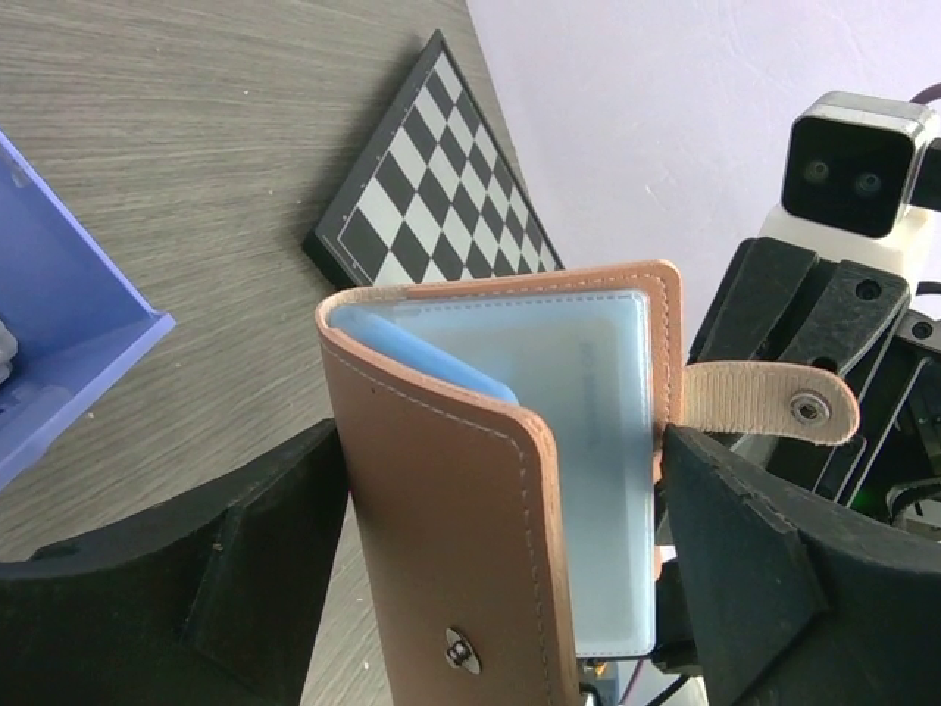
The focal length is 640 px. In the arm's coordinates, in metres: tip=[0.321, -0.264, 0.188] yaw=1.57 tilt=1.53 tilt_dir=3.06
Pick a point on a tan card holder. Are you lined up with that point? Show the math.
Tan card holder: at (453, 471)
Spot straight below the gripper: (68, 546)
Gap right in the image: about -0.033 m (measured parallel to the ground, though from here the point appears right of the landing spot)
Gap up in the image: about -0.026 m (measured parallel to the ground, though from here the point appears above the landing spot)
Image right, in the arm's axes = (cos(yaw), sin(yaw)) = (cos(1.57), sin(1.57)) = (0.001, 1.000)
Image up, in the arm's axes = (-sin(yaw), cos(yaw)) = (-1.000, 0.001)
Move = gap right * image right + gap up * image up = -0.033 * (0.001, 1.000) + (-0.026) * (-1.000, 0.001) = (0.026, -0.033) m
Target = tip + move = (0.321, -0.264) + (0.026, -0.033) = (0.347, -0.297) m
Length of the move = sqrt(0.026^2 + (-0.033)^2) = 0.042 m
Lined up (within 0.02 m)? 0.042 >= 0.02, so no
